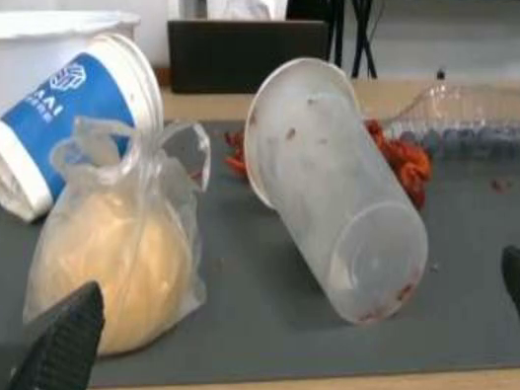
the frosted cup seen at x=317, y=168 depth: 267 mm
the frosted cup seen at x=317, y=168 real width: 65 mm
